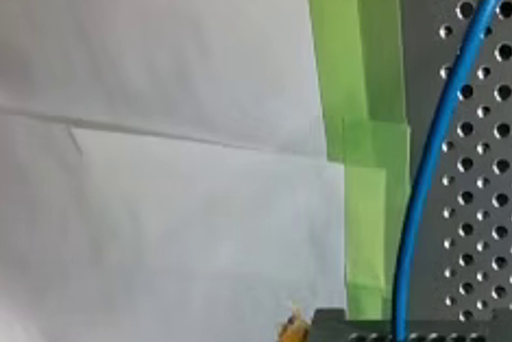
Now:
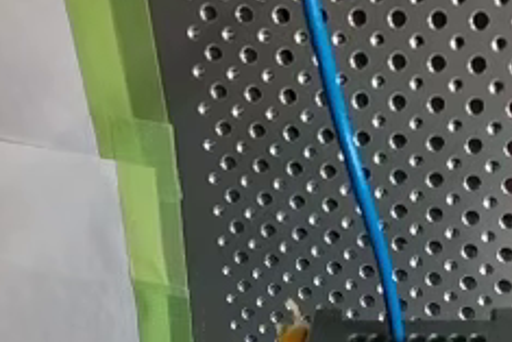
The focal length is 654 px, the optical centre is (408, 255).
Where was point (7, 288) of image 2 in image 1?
[208, 291]
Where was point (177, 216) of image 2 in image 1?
[403, 218]
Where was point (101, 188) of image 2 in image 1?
[324, 191]
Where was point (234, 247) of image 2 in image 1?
[461, 248]
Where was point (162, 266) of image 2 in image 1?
[380, 269]
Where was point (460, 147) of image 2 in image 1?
out of view
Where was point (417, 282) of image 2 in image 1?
out of view
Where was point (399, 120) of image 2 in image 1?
out of view
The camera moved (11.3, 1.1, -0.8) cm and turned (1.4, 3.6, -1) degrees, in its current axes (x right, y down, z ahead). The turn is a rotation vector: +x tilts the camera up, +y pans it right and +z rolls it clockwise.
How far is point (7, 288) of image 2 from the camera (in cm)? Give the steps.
In image 1: (208, 291)
Lens distortion: small
Without the rotation = (208, 291) rotated by (-1.4, -3.6, 1) degrees = (161, 304)
Shift in x = 161 - 7 = 154 px
Pixels from centre = 161 - 408 = -247 px
Depth = (focal length * move right - pixels from centre * move ahead) / shift = (654 * 11.3 - (-247) * (-0.8)) / 154 = (7390.2 - 197.6) / 154 = 7192.6 / 154 = 46.7 cm
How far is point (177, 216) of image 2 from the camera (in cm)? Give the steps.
In image 1: (403, 218)
Lens distortion: small
Without the rotation = (403, 218) rotated by (-1.4, -3.6, 1) degrees = (362, 234)
Shift in x = 362 - 177 = 185 px
Pixels from centre = 362 - 408 = -46 px
Depth = (focal length * move right - pixels from centre * move ahead) / shift = (654 * 11.3 - (-46) * (-0.8)) / 185 = (7390.2 - 36.8) / 185 = 7353.4 / 185 = 39.7 cm
